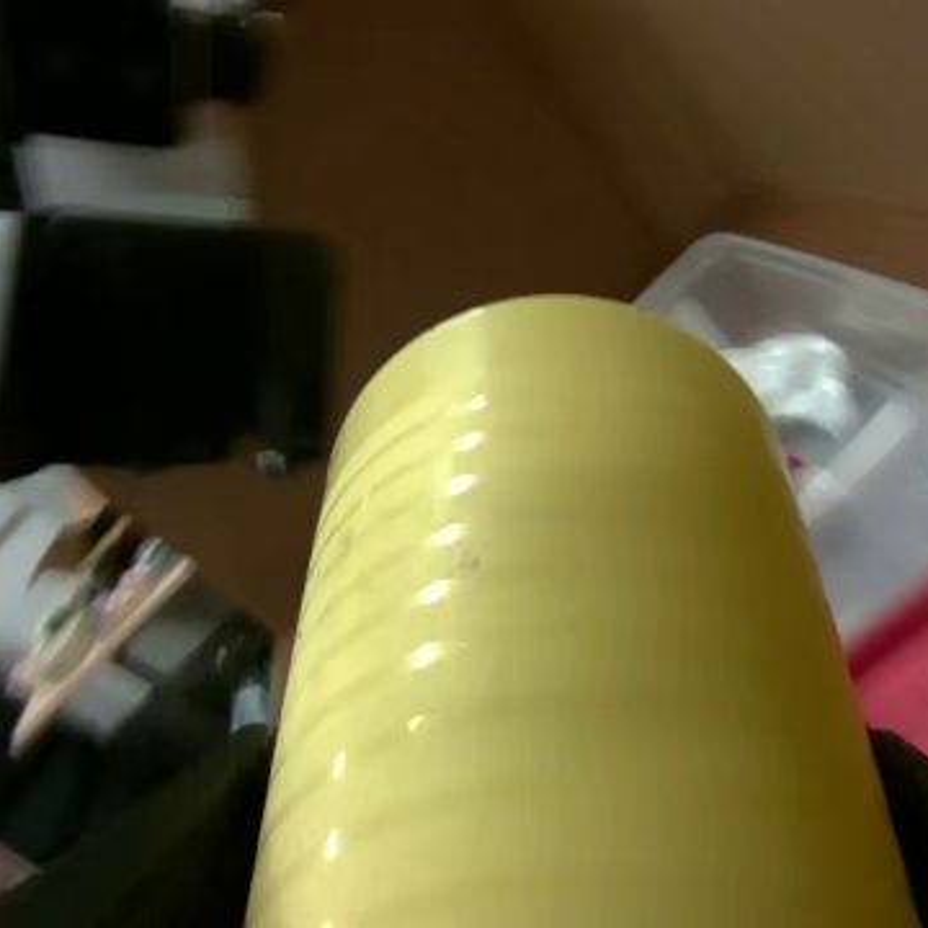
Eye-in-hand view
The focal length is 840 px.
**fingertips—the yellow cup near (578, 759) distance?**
1.2 in

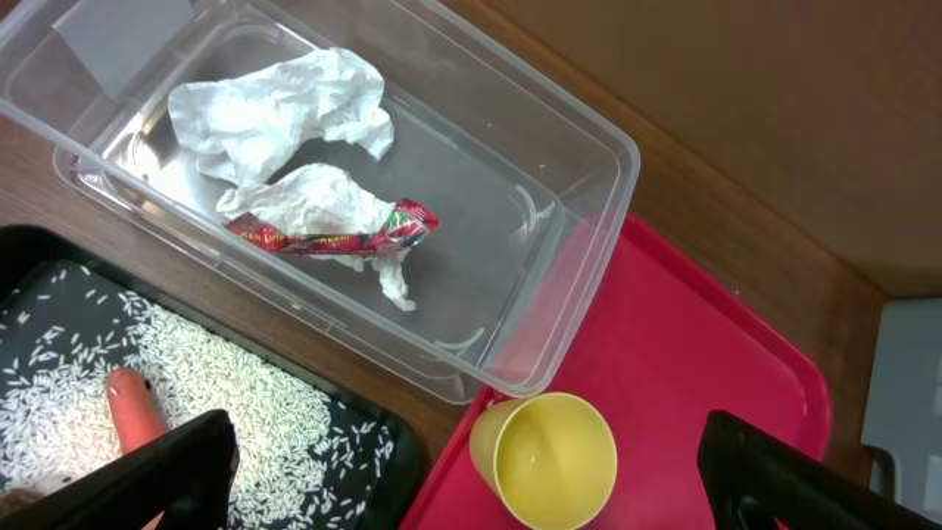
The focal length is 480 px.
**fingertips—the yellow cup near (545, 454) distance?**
9.8 in

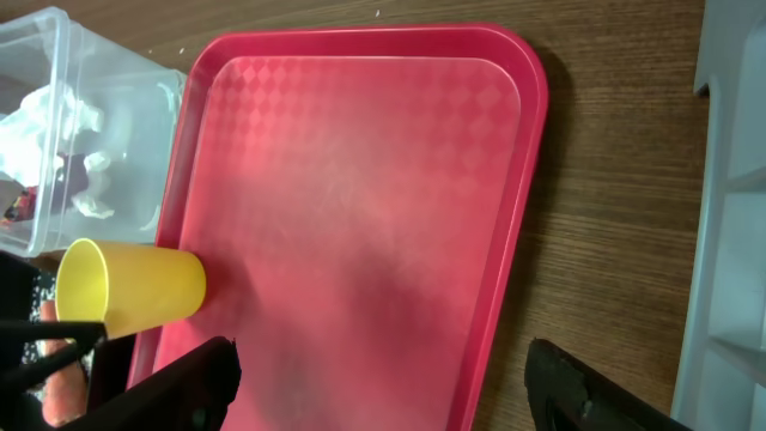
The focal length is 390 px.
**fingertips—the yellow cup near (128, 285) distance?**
9.4 in

